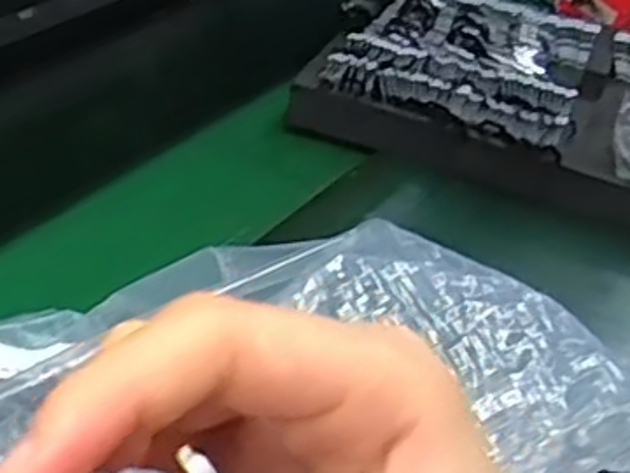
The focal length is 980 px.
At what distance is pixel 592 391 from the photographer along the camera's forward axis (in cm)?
29.5

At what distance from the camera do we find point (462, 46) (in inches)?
32.10

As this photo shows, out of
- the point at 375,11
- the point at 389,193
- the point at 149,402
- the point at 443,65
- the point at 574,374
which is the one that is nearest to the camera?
the point at 149,402

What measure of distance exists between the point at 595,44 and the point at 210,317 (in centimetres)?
77.2

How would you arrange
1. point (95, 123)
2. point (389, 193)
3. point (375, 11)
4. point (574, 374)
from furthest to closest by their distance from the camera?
point (95, 123) > point (375, 11) > point (389, 193) > point (574, 374)

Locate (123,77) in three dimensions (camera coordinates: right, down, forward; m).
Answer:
(-0.190, -0.157, 0.973)

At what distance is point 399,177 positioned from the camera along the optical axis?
2.379 ft

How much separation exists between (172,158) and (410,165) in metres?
0.179

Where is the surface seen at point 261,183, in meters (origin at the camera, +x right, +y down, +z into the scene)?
(-0.038, -0.038, 0.703)

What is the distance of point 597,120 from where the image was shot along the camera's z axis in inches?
31.12

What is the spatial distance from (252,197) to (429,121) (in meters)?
0.142

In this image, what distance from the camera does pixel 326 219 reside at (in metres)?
0.677

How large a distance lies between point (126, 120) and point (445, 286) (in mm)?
718

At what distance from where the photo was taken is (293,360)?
0.148m

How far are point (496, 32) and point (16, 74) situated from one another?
43.2 cm

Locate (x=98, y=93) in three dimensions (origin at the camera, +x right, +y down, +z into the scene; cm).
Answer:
(-21.2, -13.9, 96.0)

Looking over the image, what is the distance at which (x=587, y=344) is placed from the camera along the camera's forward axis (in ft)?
1.015

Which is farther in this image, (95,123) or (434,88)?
(95,123)

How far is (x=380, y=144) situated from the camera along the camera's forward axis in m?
0.760

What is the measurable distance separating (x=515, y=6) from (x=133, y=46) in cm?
36.9

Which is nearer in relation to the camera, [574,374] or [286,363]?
[286,363]

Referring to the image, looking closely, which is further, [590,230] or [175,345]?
[590,230]

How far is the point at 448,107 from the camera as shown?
28.33 inches
